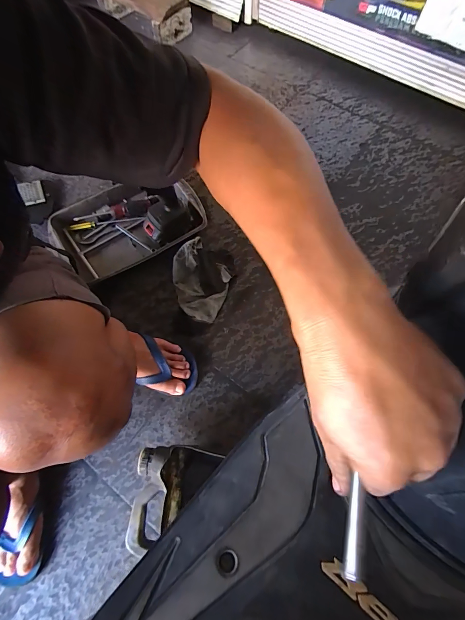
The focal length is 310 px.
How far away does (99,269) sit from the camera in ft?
2.563

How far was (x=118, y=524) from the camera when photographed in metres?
0.560

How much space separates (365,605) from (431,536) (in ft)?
0.299

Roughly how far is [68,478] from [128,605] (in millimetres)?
399

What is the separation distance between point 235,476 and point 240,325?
408 millimetres

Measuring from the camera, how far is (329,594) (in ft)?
0.920

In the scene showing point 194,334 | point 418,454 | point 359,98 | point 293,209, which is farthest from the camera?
point 359,98

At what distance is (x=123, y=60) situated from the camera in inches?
8.07

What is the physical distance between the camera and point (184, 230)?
0.745m

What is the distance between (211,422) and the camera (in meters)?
0.626

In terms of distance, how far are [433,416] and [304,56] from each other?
4.116 ft

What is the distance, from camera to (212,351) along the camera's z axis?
0.688m

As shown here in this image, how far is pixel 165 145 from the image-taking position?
23.7cm

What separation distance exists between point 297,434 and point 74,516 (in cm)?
48.0

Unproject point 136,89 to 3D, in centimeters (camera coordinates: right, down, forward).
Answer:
(-6.5, -15.0, 21.2)

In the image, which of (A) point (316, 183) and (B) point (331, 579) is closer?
(A) point (316, 183)

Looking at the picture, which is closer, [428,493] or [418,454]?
[418,454]

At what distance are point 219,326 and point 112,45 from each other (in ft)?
1.797

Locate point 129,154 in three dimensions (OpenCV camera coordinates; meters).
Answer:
(-0.078, -0.118, 0.237)

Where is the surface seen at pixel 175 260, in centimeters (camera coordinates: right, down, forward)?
(-13.3, -11.6, 73.1)

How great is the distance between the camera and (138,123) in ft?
0.722

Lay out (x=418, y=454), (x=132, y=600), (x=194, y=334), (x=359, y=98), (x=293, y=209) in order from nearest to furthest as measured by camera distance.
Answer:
(x=418, y=454)
(x=293, y=209)
(x=132, y=600)
(x=194, y=334)
(x=359, y=98)

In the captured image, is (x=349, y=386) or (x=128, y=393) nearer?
(x=349, y=386)
